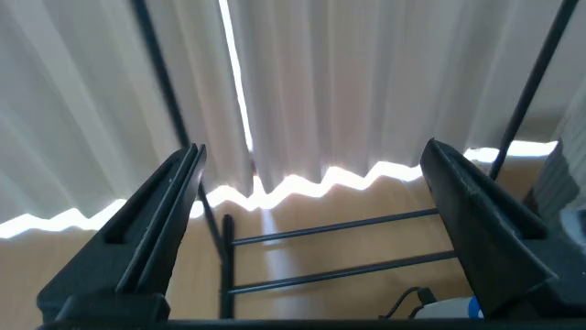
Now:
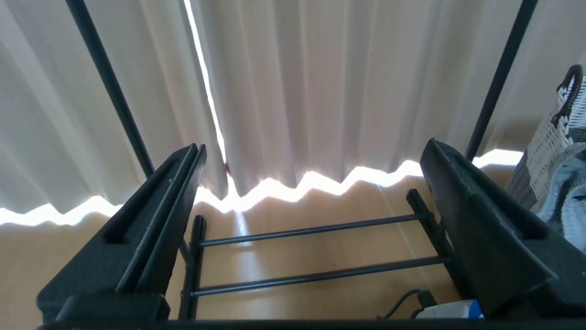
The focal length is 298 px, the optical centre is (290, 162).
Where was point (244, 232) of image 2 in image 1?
[273, 229]
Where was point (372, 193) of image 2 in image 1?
[396, 187]
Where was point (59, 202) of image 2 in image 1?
[84, 206]
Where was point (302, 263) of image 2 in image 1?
[335, 258]
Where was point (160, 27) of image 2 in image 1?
[193, 27]
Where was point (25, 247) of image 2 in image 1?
[53, 252]
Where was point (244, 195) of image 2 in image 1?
[270, 192]
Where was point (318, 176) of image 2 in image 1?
[341, 171]
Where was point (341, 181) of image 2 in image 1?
[364, 175]
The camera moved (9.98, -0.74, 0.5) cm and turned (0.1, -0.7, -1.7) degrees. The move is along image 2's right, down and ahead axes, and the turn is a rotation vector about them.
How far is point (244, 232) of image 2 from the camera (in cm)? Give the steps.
Match in image 1: (273, 229)
Lens distortion: small
With the camera's turn undone = (273, 229) rotated by (-0.1, 0.7, 1.7) degrees = (275, 229)
Parallax in x = 275 - 244 = 31 px
Pixels from centre = 275 - 290 = -15 px
Depth = (focal length * move right - pixels from centre * move ahead) / parallax = (298 * 9.98 - (-15) * 0.5) / 31 = (2974.04 - (-7.5)) / 31 = 2981.54 / 31 = 96.2 cm
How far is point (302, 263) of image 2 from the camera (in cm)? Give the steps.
Match in image 1: (335, 258)
Lens distortion: small
With the camera's turn undone = (335, 258) rotated by (-0.1, 0.7, 1.7) degrees = (336, 260)
Parallax in x = 336 - 302 = 34 px
Pixels from centre = 336 - 290 = 46 px
Depth = (focal length * move right - pixels from centre * move ahead) / parallax = (298 * 9.98 - 46 * 0.5) / 34 = (2974.04 - 23) / 34 = 2951.04 / 34 = 86.8 cm
